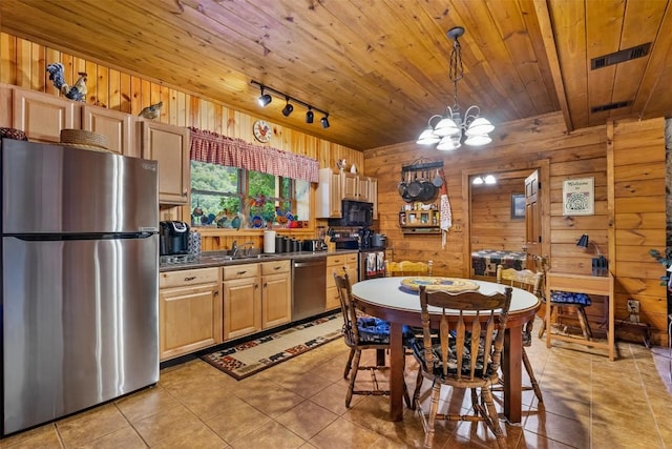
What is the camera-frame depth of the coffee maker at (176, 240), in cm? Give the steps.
Edge pixels: (174, 220), (174, 255)
True size across the line of sight ≈ 32.8 cm
Size in the image = 255 - 220 = 35 px
Focal length ≈ 310 px
Depth = focal length · true size / size in the image = 310 · 32.8 / 35 = 290.5 cm
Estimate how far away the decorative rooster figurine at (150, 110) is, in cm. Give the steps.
Edge pixels: (138, 115), (162, 106)
True size across the line of sight ≈ 23.6 cm
Size in the image = √((162 - 138)² + (115 - 106)²) = 26 px
Depth = focal length · true size / size in the image = 310 · 23.6 / 26 = 281.4 cm
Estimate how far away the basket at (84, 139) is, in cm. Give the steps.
Edge pixels: (59, 134), (106, 143)
True size across the line of sight ≈ 33.0 cm
Size in the image = √((106 - 59)² + (143 - 134)²) = 48 px
Depth = focal length · true size / size in the image = 310 · 33.0 / 48 = 213.1 cm
